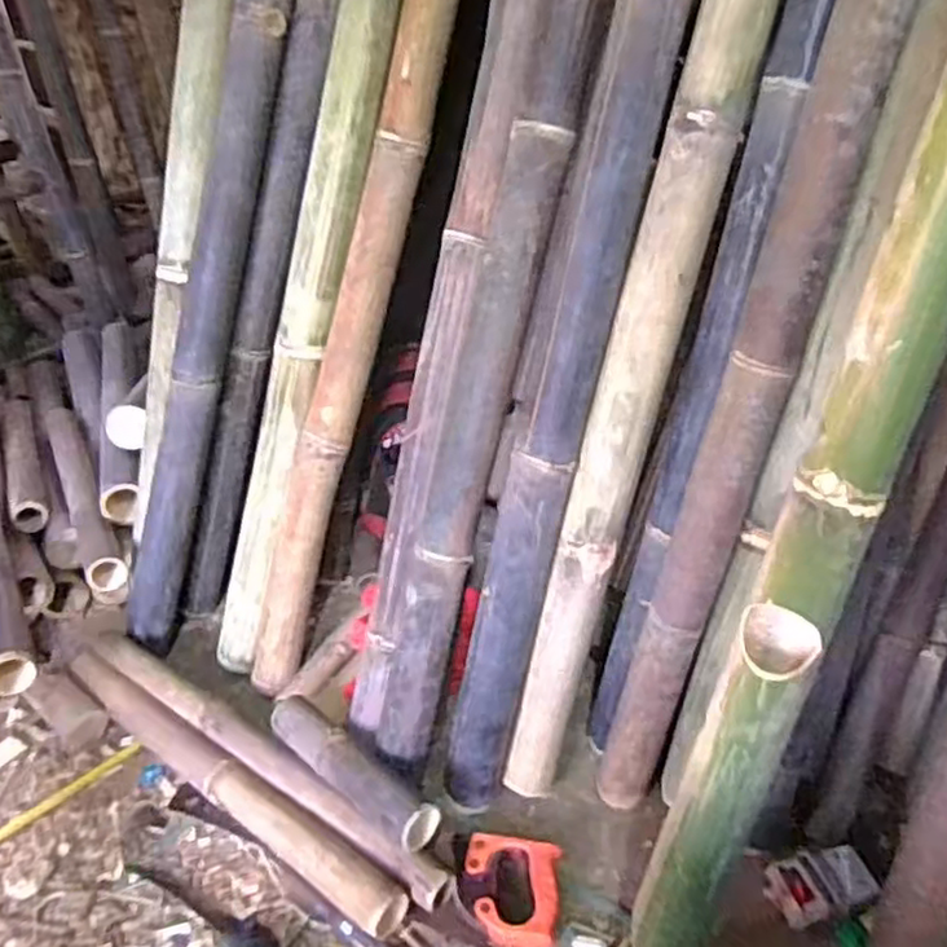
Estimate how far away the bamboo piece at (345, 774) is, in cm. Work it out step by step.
Edge pixels: (274, 705), (432, 839)
True size ≈ 24.5 cm
Apparent size = √((432 - 274)² + (839 - 705)²) = 207 px
Focal length ≈ 850 px
Depth = focal length × true size / apparent size = 850 × 24.5 / 207 = 100.6 cm
